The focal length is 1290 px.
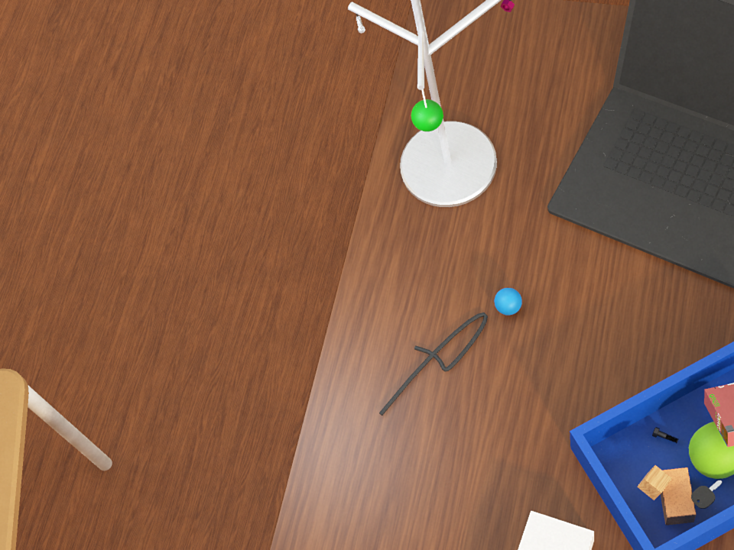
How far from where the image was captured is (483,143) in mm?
2001

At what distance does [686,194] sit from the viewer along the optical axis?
75.22 inches

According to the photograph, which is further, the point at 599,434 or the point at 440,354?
the point at 440,354

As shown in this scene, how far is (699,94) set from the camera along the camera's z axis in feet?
6.341

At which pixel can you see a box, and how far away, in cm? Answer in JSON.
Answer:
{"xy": [678, 498], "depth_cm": 168.9}

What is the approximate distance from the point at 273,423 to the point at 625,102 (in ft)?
3.223

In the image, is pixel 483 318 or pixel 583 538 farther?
pixel 483 318

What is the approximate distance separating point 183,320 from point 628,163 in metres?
1.100

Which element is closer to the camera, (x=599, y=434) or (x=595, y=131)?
(x=599, y=434)

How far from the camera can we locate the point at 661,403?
5.807 ft

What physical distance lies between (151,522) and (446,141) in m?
1.035

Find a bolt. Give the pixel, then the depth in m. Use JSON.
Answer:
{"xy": [664, 435], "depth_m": 1.760}

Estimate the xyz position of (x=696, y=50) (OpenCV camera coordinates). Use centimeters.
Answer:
(48.2, -32.9, 188.4)

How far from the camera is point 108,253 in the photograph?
2.777m

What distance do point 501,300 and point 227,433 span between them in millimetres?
886

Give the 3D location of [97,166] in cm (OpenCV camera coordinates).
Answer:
(-60.1, -24.1, 287.9)

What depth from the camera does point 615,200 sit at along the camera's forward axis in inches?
75.79

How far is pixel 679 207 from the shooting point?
1.904m

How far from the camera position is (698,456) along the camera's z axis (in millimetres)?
1690
